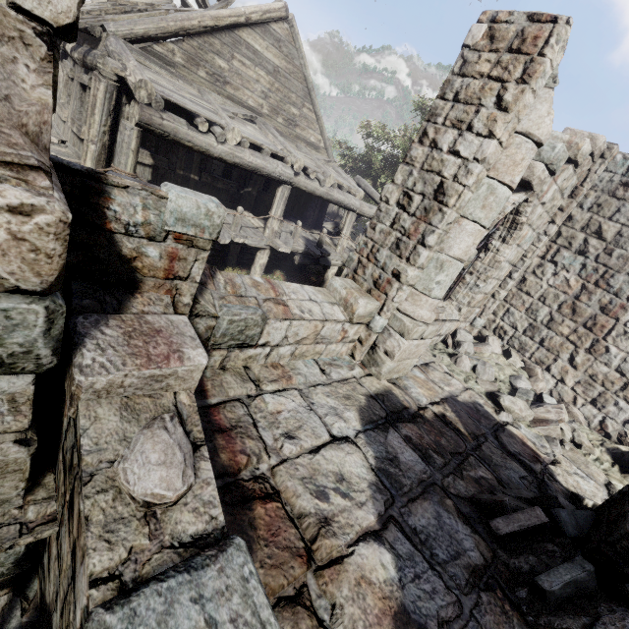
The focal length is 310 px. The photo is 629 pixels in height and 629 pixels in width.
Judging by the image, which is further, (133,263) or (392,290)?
(392,290)

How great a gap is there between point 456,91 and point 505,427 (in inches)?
241

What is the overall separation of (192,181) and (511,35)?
8.88 metres

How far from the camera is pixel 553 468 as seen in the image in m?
5.81

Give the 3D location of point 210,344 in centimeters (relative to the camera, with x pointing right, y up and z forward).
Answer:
(-123, -36, 374)

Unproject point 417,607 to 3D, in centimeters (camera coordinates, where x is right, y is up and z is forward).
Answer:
(88, -251, 269)

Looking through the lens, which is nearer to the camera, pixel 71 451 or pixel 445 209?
pixel 71 451

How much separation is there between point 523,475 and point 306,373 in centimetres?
394

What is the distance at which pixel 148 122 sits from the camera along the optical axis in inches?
267

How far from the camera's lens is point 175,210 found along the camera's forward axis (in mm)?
2371

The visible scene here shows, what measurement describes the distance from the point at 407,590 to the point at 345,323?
134 inches

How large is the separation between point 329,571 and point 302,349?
2861 mm

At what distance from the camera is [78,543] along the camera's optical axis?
164 cm

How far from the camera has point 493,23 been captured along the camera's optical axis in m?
4.33

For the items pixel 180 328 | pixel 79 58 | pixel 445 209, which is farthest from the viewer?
pixel 79 58

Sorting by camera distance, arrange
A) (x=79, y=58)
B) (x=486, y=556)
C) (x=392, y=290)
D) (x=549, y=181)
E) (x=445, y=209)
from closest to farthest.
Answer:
(x=486, y=556)
(x=445, y=209)
(x=392, y=290)
(x=549, y=181)
(x=79, y=58)

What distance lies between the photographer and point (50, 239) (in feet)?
4.18

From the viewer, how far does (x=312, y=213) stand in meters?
14.5

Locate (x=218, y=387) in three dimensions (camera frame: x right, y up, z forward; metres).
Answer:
(-1.17, -0.89, 3.82)

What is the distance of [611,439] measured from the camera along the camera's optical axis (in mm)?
7418

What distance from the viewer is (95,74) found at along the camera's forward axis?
7367mm

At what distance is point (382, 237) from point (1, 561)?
5.65m

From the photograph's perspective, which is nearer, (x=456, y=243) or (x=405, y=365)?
(x=456, y=243)
